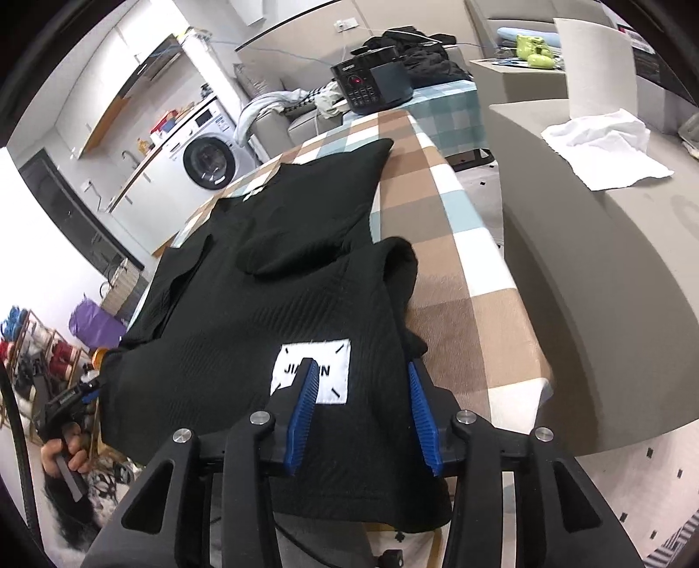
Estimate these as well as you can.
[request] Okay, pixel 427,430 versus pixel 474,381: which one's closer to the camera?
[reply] pixel 427,430
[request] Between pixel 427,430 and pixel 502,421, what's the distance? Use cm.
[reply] 7.9 centimeters
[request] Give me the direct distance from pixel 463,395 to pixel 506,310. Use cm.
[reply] 6.6 centimeters
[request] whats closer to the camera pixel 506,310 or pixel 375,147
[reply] pixel 506,310
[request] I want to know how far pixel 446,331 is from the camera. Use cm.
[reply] 17.6 centimeters
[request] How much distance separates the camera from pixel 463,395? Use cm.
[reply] 14.6 centimeters
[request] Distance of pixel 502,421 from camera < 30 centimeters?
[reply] yep
